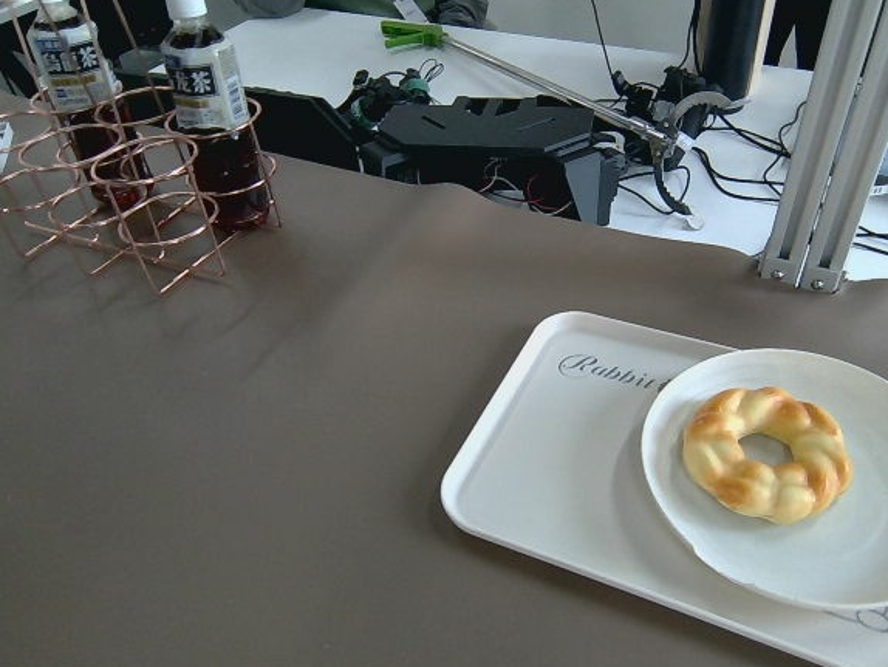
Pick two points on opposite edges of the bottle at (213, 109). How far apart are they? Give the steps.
Real size ≈ 6.4 cm
Edges: (176, 118), (246, 102)
Size in the image = √((246 - 176)² + (118 - 102)²) = 72 px
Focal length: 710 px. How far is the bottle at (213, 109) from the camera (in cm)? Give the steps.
Distance = focal length · real size / size in the image = 710 · 6.4 / 72 = 63.1 cm
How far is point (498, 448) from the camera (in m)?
0.51
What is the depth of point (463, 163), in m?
0.82
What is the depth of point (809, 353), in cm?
51.7
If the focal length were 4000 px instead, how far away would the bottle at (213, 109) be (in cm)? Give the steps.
Distance = focal length · real size / size in the image = 4000 · 6.4 / 72 = 355.6 cm
